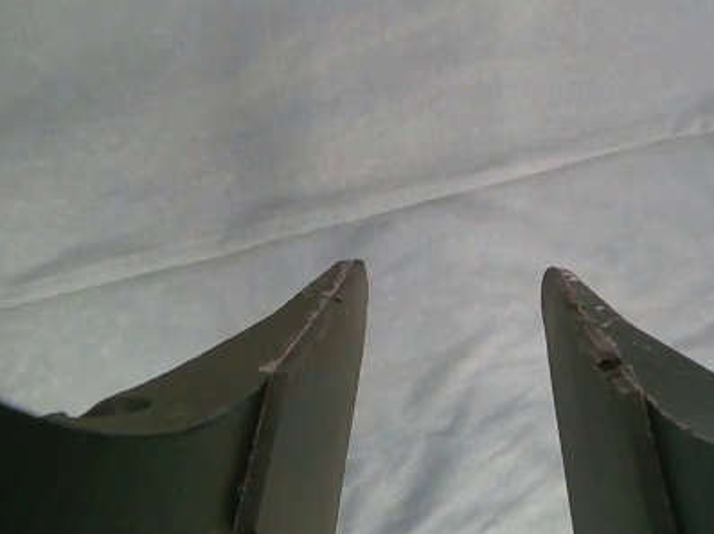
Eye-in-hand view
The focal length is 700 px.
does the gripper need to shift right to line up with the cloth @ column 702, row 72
yes

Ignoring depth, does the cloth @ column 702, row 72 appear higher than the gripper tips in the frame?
yes

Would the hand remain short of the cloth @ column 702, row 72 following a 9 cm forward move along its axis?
yes

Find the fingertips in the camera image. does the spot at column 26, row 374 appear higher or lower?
lower

